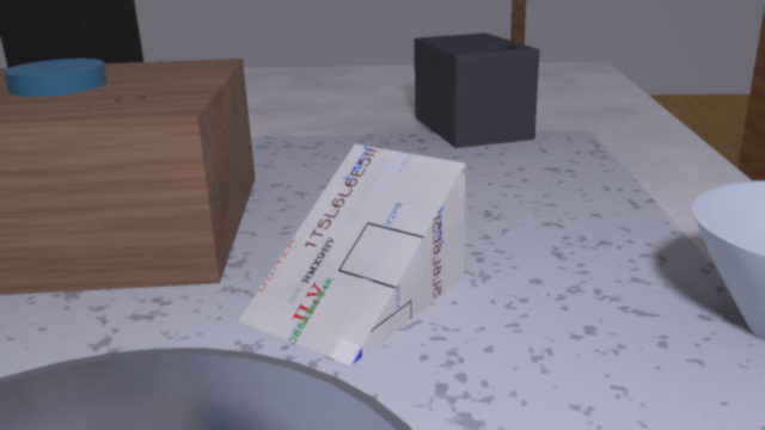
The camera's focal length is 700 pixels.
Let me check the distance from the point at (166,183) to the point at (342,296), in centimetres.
9.3 cm

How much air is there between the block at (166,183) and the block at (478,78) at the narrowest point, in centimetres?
14.7 cm

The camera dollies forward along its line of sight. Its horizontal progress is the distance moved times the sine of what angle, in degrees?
68°

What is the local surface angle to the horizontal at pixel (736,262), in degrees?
63°

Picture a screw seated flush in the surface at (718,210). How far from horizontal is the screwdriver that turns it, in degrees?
27°

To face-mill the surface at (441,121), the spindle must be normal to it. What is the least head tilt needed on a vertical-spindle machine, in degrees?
90°

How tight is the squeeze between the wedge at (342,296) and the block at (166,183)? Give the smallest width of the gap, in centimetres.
3.2 cm

